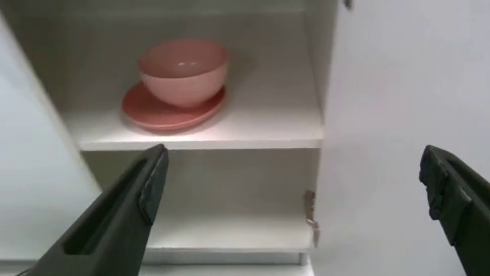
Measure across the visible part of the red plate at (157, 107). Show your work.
True size: about 15.2 cm
Edges: (121, 105), (216, 112)
Apparent size = sqrt((216 - 121)^2 + (112 - 105)^2) = 95 px
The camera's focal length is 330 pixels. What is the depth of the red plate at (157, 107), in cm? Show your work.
Depth = focal length * true size / apparent size = 330 * 15.2 / 95 = 52.8 cm
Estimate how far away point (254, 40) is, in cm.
69.4
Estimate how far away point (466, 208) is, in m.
0.093
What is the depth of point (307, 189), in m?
0.670
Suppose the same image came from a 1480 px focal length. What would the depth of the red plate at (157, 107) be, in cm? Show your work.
Depth = focal length * true size / apparent size = 1480 * 15.2 / 95 = 236.8 cm
